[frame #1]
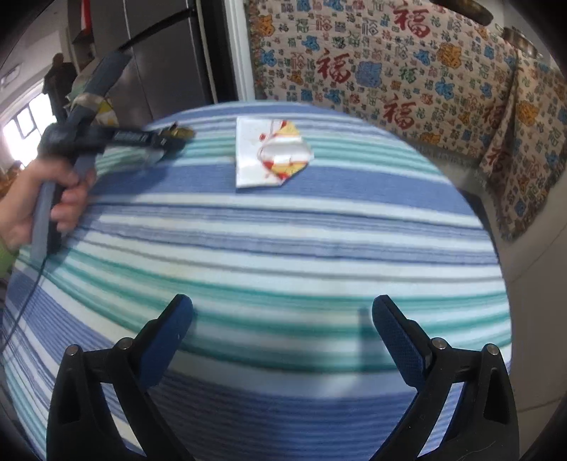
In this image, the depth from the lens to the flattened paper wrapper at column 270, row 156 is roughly 20.7 cm.
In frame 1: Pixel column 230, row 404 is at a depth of 8.9 cm.
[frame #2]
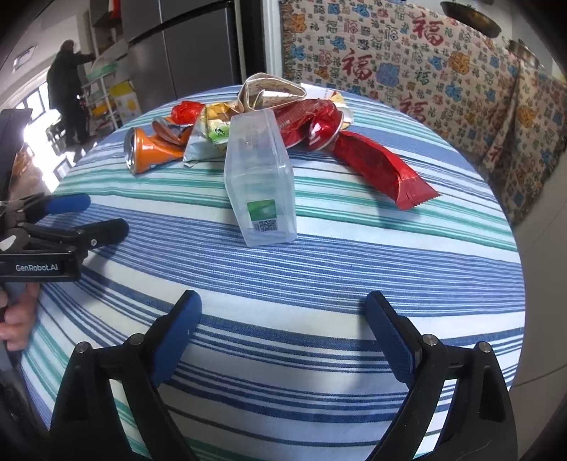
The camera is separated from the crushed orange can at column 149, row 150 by 17.9 cm.
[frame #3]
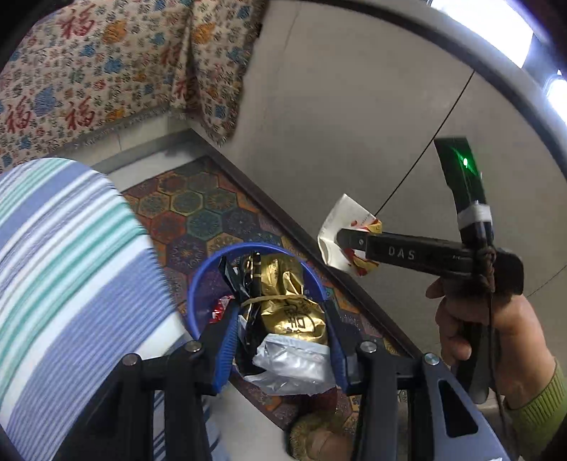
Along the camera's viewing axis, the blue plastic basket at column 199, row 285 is 34.9 cm out.
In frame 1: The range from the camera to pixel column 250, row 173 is 19.5 cm.
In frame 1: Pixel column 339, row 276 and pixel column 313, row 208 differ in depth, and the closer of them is pixel column 339, row 276.
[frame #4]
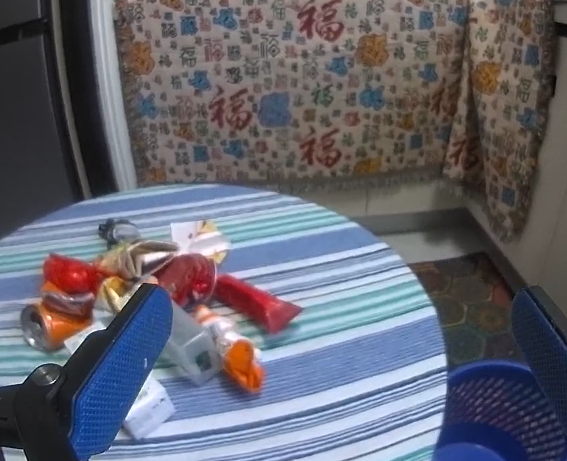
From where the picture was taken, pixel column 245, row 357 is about 32.1 cm away.
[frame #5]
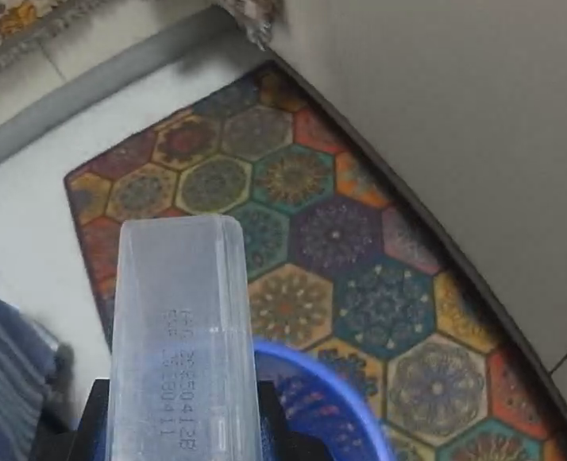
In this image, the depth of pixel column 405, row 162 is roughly 57.3 cm.
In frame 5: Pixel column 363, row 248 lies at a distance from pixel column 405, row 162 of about 15.0 cm.
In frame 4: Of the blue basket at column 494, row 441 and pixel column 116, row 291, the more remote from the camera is the blue basket at column 494, row 441.
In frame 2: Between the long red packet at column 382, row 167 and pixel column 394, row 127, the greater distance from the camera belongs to pixel column 394, row 127.
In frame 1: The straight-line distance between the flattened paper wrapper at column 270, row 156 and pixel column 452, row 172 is 86.5 cm.
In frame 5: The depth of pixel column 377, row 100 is 54.7 cm.
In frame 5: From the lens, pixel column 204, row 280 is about 11.5 cm away.
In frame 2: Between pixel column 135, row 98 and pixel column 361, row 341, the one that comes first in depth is pixel column 361, row 341.
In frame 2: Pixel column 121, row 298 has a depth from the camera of 11.3 cm.
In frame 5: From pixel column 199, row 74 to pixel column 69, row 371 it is 64.5 cm.
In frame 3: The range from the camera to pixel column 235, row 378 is 43.5 cm.
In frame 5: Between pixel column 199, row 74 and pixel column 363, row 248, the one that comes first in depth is pixel column 363, row 248.
